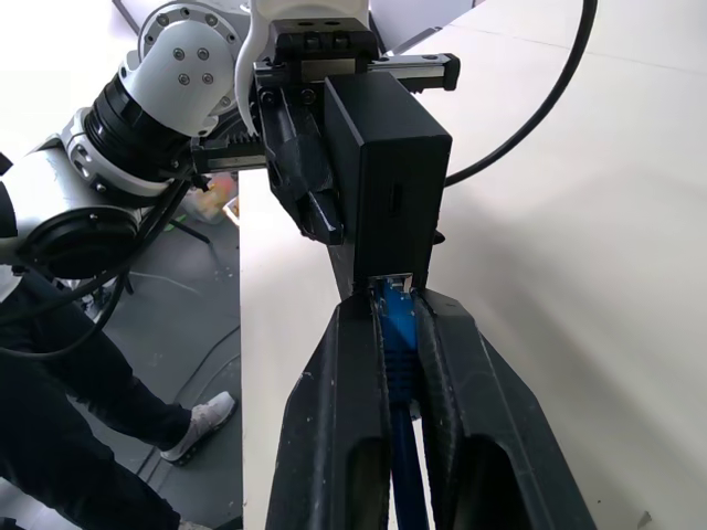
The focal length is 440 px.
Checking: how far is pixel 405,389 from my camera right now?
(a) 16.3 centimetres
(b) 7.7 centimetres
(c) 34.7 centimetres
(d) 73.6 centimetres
b
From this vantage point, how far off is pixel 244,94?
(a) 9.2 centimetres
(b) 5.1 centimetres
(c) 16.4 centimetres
c
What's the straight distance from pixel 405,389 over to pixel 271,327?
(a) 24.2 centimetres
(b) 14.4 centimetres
a
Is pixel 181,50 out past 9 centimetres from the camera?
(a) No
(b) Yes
b
